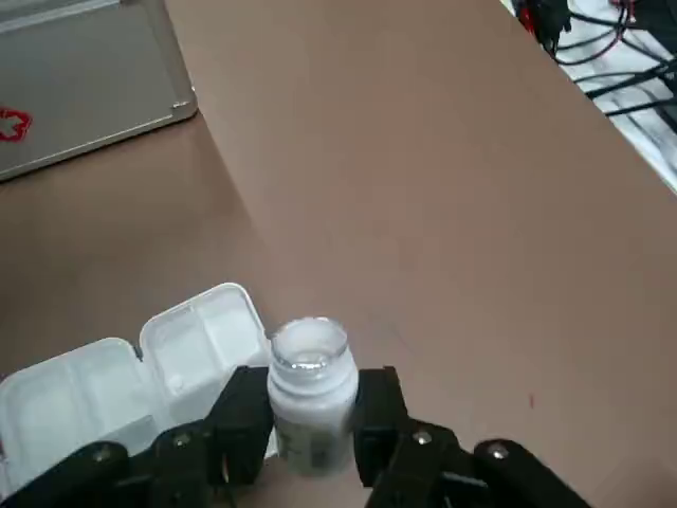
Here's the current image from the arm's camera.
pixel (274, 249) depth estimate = 307 mm
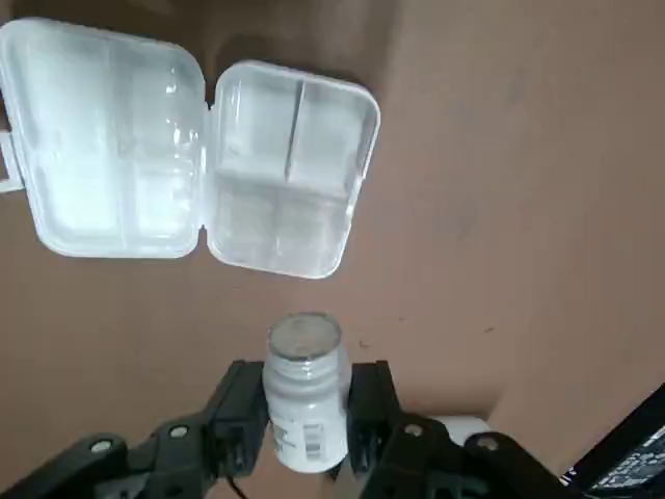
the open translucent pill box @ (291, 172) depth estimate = 203 mm
